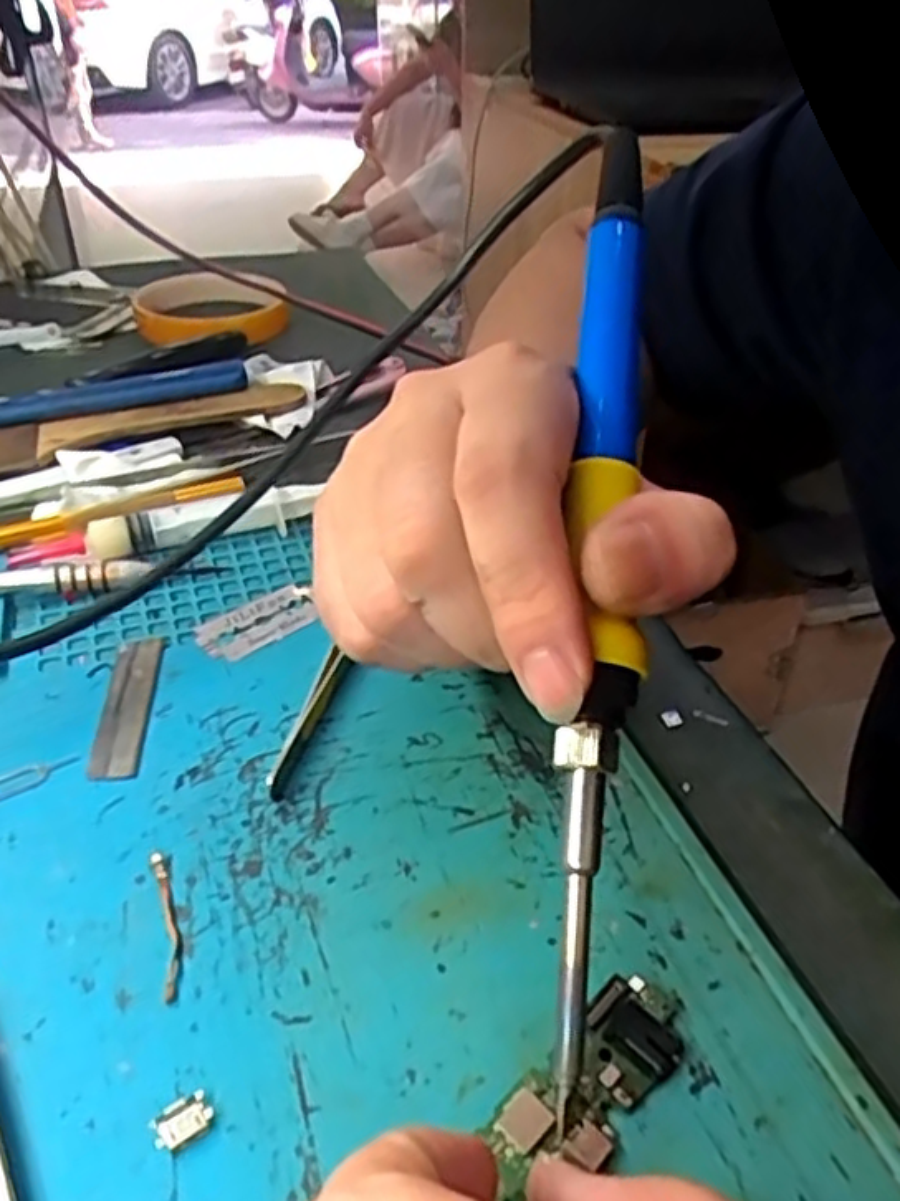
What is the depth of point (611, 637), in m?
0.19
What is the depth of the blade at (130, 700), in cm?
26.3
